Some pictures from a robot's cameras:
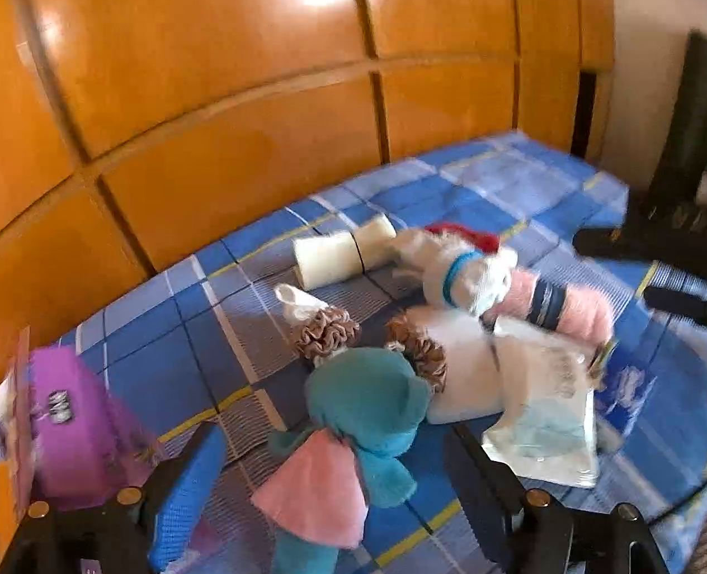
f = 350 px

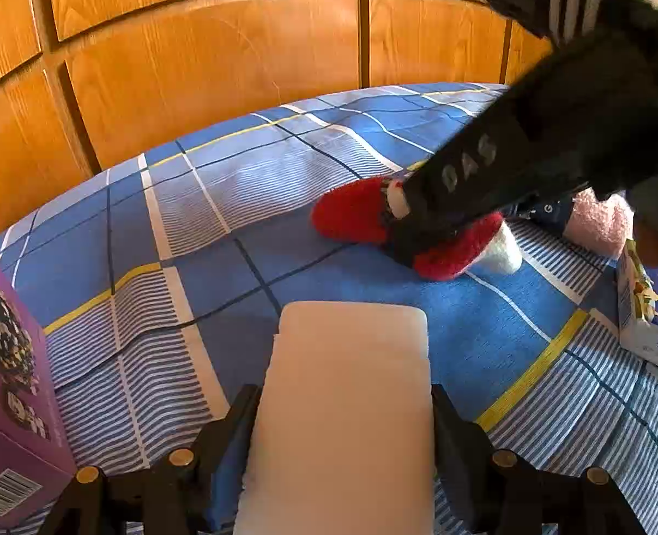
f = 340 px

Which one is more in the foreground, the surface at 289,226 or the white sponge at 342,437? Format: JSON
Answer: {"estimate": "white sponge at 342,437"}
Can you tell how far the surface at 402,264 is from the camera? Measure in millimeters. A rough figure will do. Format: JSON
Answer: {"estimate_mm": 165}
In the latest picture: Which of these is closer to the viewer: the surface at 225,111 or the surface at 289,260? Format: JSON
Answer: {"estimate": "surface at 289,260"}
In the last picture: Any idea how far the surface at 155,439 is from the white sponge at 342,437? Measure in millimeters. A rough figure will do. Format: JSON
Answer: {"estimate_mm": 74}
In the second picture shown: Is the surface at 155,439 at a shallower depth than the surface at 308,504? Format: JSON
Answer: {"estimate": false}
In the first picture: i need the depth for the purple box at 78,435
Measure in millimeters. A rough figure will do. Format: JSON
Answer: {"estimate_mm": 99}
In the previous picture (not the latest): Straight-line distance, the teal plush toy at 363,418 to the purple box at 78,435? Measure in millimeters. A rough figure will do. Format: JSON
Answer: {"estimate_mm": 138}
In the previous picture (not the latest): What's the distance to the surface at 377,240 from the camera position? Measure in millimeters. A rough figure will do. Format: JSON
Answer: {"estimate_mm": 328}
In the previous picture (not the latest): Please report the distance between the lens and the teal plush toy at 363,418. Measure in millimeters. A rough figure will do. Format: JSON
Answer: {"estimate_mm": 165}
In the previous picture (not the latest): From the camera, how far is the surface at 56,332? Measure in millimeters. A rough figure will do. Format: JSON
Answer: {"estimate_mm": 330}
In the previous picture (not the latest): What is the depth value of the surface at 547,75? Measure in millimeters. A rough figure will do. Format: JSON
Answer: {"estimate_mm": 629}
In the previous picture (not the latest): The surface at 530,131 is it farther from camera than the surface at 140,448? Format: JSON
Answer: {"estimate": true}
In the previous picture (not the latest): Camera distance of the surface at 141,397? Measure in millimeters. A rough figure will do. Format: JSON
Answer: {"estimate_mm": 247}
